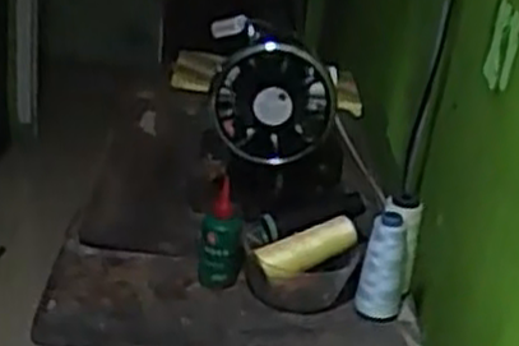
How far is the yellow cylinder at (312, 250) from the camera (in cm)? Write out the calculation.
Edge pixels: (262, 267), (356, 229)
Real size ≈ 10.7 cm
Apparent size = √((356 - 262)² + (267 - 229)²) = 101 px
Focal length ≈ 950 px
Depth = focal length · real size / apparent size = 950 · 10.7 / 101 = 100.6 cm
